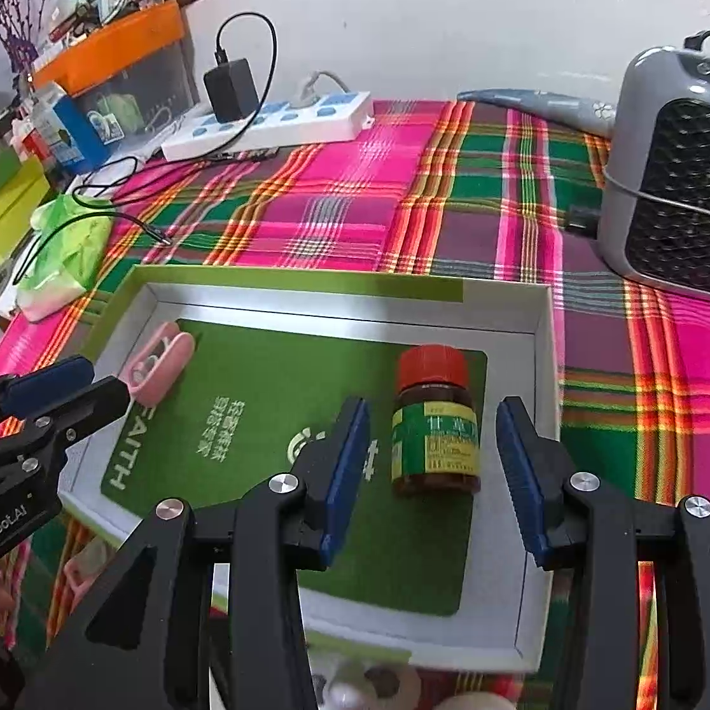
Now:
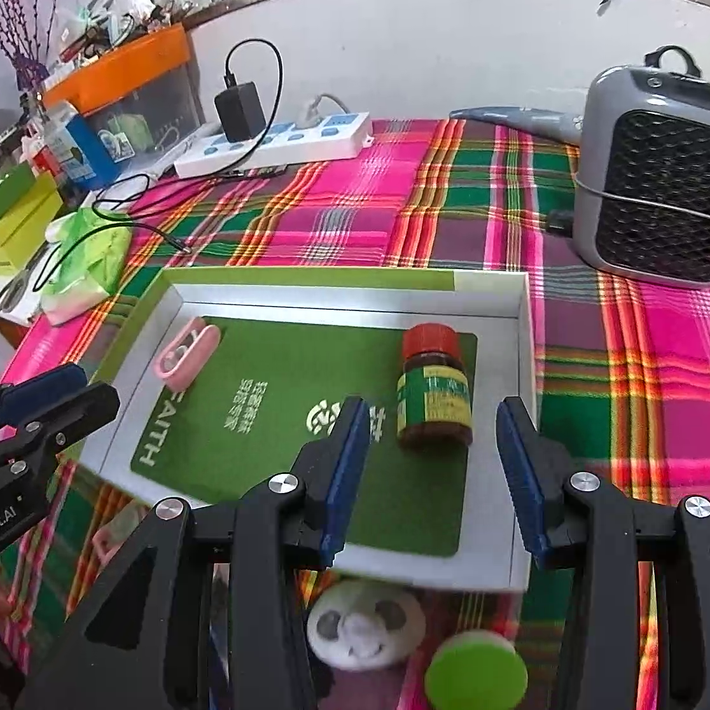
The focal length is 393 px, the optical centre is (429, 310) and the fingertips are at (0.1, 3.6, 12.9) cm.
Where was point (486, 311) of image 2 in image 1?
[498, 325]
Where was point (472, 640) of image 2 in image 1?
[470, 704]
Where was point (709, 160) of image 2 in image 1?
out of view
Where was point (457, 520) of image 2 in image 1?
[458, 580]
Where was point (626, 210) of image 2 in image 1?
[664, 214]
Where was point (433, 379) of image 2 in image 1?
[436, 419]
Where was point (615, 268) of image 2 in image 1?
[644, 277]
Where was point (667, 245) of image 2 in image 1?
[705, 255]
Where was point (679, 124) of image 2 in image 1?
out of view
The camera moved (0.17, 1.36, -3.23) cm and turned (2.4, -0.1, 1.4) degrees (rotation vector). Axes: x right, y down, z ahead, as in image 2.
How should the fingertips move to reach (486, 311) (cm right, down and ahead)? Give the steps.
In image 1: (498, 325)
Lens distortion: small
Corrected for the turn = (498, 325) rotated by (-2.4, 0.1, -1.4) degrees = (499, 340)
Disparity in y = 340 - 311 = 29 px
Pixels from centre = 340 - 310 = 30 px
Depth = (focal length * move down - pixels from centre * move ahead) / disparity = (393 * 1.36 - 30 * (-3.23)) / 29 = (534.48 - (-96.9)) / 29 = 631.38 / 29 = 21.8 cm
Right of the camera = (x - centre x) * depth / focal length = (486 - 429) * 21.8 / 393 = 3.2 cm
Down from the camera = (y - centre y) * depth / focal length = (311 - 310) * 21.8 / 393 = 0.1 cm
From the fingertips = (right, down, depth) - fingertips = (3.2, 0.1, 21.8) - (0.1, 3.6, 12.9) = (3.1, -3.5, 8.9) cm
Is that point where the fingertips would close? no
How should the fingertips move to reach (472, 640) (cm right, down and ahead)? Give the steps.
In image 1: (470, 704)
Lens distortion: too large to triangulate
Depth: about 11.0 cm
Right of the camera: about 1.6 cm
Down from the camera: about 12.7 cm
From the fingertips = (right, down, depth) - fingertips = (1.6, 12.7, 11.0) - (0.1, 3.6, 12.9) = (1.5, 9.1, -1.9) cm
Is that point where the fingertips would close? no
